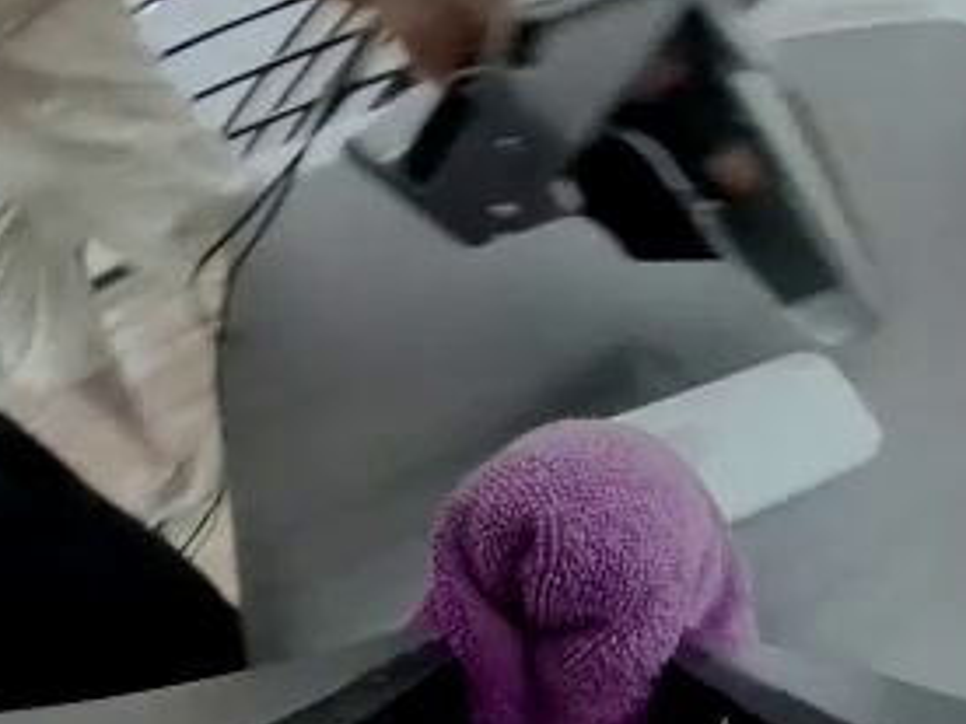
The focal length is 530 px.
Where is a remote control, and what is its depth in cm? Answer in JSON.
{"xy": [743, 435], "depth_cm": 18.5}
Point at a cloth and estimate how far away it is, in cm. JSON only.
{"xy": [575, 638], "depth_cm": 8.7}
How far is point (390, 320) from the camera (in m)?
0.254
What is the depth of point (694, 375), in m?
0.214
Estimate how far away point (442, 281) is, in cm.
26.7
